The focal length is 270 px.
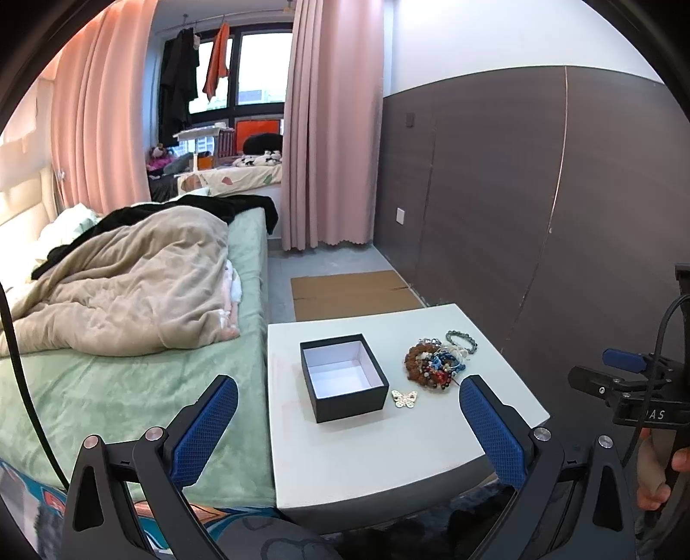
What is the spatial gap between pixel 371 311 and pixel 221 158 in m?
1.966

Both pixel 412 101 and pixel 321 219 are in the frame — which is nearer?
pixel 412 101

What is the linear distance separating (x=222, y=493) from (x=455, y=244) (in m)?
1.167

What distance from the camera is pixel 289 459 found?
0.293 metres

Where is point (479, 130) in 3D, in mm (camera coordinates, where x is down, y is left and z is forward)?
(-658, -516, 787)

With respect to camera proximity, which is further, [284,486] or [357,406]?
[357,406]

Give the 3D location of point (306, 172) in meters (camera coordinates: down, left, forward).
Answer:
(-0.823, 0.263, 1.577)

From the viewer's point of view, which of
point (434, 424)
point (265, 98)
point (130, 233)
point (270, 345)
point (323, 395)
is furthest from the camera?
point (265, 98)

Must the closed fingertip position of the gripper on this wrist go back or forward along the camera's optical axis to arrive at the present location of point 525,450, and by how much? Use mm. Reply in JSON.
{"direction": "back", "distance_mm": 74}

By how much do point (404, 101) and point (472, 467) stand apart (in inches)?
68.17

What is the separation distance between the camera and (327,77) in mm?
1253

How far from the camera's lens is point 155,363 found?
0.395 metres

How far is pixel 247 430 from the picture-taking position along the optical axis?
32.6 centimetres

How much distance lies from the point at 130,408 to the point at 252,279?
48.0 cm

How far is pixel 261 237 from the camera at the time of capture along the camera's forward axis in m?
1.028

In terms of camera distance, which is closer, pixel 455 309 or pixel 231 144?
pixel 455 309

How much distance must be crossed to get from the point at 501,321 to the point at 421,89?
1.241 meters

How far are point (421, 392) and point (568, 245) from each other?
60.4 cm

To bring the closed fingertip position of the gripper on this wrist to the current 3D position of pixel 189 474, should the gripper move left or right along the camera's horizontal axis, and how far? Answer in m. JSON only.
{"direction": "left", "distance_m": 0.051}

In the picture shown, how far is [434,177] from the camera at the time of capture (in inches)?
45.46

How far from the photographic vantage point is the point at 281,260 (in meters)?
1.793

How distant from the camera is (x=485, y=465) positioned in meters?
0.353

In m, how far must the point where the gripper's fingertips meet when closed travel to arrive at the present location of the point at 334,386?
0.293

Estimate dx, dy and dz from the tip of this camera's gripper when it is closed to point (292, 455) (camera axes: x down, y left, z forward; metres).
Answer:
(0.168, 0.070, 0.168)

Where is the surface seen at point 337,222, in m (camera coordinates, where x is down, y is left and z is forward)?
(-0.551, 0.064, 1.847)

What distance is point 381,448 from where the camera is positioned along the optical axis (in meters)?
0.316

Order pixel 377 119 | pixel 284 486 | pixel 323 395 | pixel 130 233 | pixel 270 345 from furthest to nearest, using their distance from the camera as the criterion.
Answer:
pixel 377 119 > pixel 130 233 > pixel 270 345 > pixel 323 395 > pixel 284 486
